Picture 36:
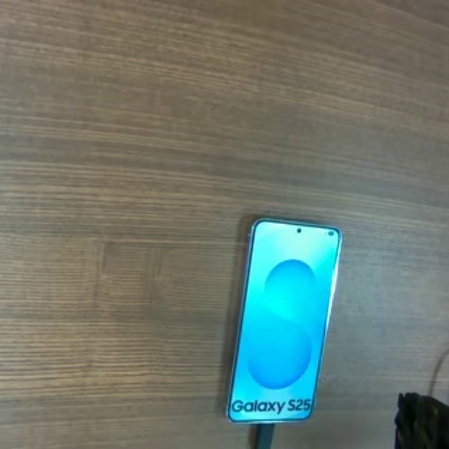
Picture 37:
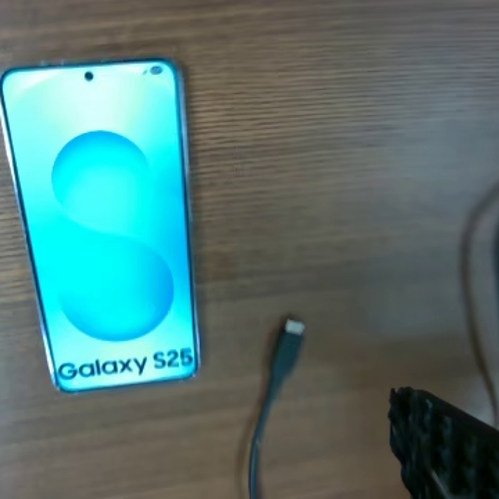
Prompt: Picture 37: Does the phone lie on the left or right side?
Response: Left.

